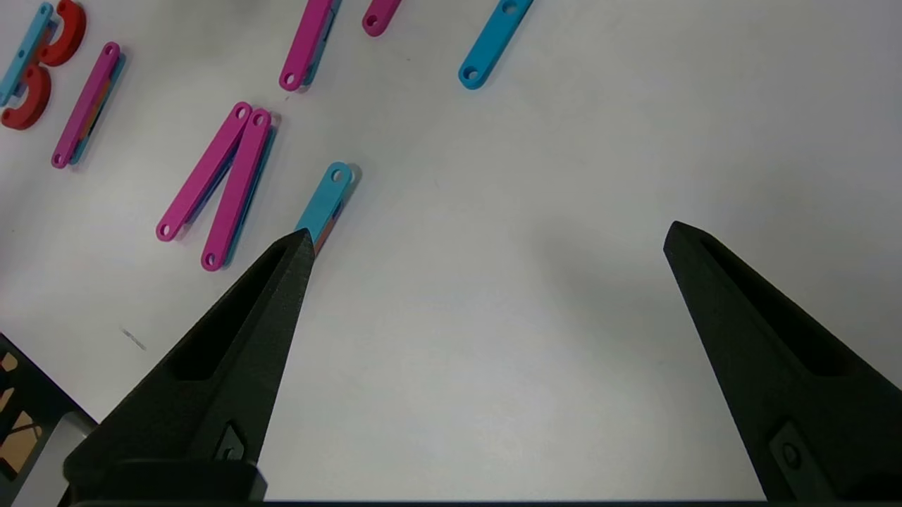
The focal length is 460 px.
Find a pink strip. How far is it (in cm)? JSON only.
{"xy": [108, 58], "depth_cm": 42.3}
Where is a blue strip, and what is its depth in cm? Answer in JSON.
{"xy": [36, 32], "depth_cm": 47.7}
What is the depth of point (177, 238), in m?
0.373
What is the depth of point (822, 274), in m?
0.227
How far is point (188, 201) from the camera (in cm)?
36.1
